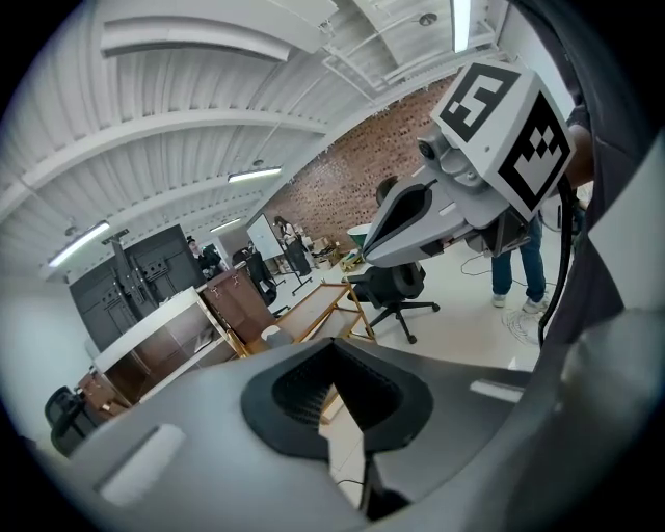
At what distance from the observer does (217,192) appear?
3.080m

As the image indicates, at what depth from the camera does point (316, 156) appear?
2.974 m

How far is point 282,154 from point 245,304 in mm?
3468

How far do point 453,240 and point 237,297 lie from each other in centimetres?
94.4

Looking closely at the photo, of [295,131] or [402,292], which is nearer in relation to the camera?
[402,292]

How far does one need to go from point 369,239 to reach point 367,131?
313.5cm

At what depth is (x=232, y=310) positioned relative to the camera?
753 mm

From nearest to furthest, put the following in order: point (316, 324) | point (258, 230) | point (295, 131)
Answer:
point (316, 324) < point (295, 131) < point (258, 230)

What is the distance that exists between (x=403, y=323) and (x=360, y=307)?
1.481ft

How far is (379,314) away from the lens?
1.551 meters

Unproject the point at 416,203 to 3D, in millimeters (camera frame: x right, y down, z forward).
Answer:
(75, -56, 128)

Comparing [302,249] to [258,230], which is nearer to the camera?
[258,230]

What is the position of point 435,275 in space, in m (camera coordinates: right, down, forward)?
(1.186, 0.126, 1.632)

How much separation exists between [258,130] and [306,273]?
9.976 ft

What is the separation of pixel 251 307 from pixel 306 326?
0.359 metres

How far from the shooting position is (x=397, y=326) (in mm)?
1280

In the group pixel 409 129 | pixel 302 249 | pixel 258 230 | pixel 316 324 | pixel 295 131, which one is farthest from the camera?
pixel 302 249

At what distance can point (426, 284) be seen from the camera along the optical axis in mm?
1592

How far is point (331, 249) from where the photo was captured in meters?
3.687

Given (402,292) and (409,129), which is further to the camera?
(409,129)

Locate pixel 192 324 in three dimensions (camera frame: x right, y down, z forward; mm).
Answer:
(-987, 419, 843)

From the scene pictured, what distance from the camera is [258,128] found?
6.021ft

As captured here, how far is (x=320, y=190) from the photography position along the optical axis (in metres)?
3.341
